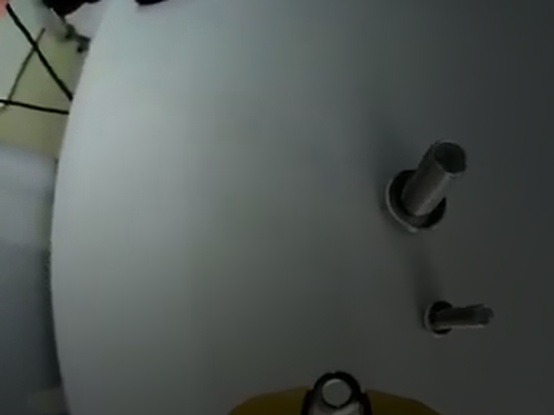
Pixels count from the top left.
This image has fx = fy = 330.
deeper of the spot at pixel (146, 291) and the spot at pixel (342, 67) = the spot at pixel (342, 67)
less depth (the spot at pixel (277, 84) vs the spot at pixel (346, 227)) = the spot at pixel (346, 227)
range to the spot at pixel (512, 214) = 177mm
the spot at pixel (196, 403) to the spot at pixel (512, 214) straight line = 234mm
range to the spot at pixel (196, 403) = 162mm
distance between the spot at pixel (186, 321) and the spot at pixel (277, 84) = 173mm
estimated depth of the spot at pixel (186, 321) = 180mm
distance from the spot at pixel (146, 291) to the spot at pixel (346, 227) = 129mm
